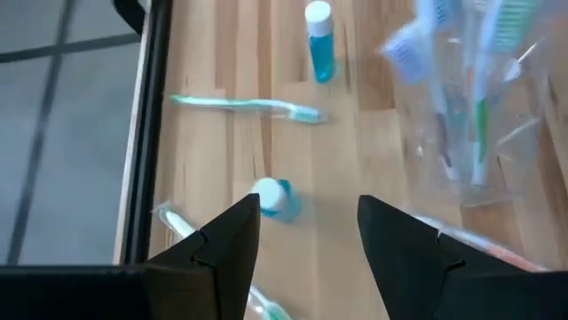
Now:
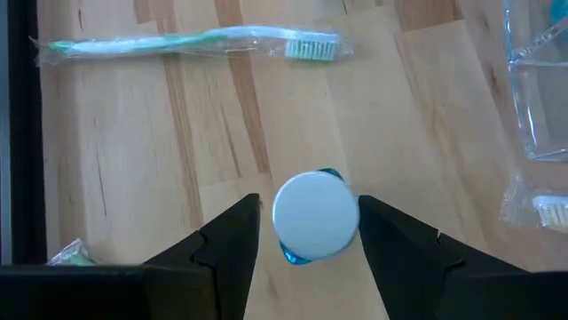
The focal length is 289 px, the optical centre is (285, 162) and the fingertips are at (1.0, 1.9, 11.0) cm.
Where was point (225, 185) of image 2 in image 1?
[247, 185]
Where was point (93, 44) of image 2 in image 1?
[190, 99]
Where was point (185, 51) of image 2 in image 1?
[237, 109]
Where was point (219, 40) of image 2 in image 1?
[255, 105]
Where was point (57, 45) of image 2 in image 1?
[173, 97]
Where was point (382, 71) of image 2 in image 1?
[342, 133]
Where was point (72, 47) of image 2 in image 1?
[179, 99]
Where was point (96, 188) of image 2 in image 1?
[181, 174]
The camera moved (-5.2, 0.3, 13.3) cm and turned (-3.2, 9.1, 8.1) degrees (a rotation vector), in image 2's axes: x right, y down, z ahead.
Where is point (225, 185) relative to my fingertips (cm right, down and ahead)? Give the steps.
Same point in image 1: (247, 185)
Lens distortion: small
Corrected for the turn = (247, 185) rotated by (3.2, -9.1, -8.1) degrees = (202, 178)
Shift in x = 202 - 225 = -23 px
Pixels from centre = 202 - 285 = -83 px
Depth = (focal length * move right - pixels from centre * move ahead) / shift = (289 * (-5.2) - (-83) * 13.3) / (-23) = (-1502.8 - (-1103.9)) / (-23) = -398.9 / (-23) = 17.3 cm
Right of the camera = (x - centre x) * depth / focal length = (225 - 285) * 17.3 / 289 = -3.6 cm
Down from the camera = (y - centre y) * depth / focal length = (185 - 162) * 17.3 / 289 = 1.4 cm
Offset = (right, down, depth) - fingertips = (-3.6, 1.4, 17.3) - (1.0, 1.9, 11.0) = (-4.6, -0.5, 6.3) cm
Between the fingers? no
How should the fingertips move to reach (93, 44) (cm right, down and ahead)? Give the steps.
Same point in image 1: (190, 99)
Lens distortion: small
Corrected for the turn = (190, 99) rotated by (3.2, -9.1, -8.1) degrees = (124, 95)
Shift in y = 95 - 44 = 51 px
Pixels from centre = 95 - 162 = -67 px
Depth = (focal length * move down - pixels from centre * move ahead) / shift = (289 * 0.3 - (-67) * 13.3) / 51 = (86.7 - (-891.1)) / 51 = 977.8 / 51 = 19.2 cm
Right of the camera: about -13.0 cm
Down from the camera: about -7.9 cm
Offset = (right, down, depth) - fingertips = (-13.0, -7.9, 19.2) - (1.0, 1.9, 11.0) = (-14.0, -9.8, 8.2) cm
Between the fingers? no
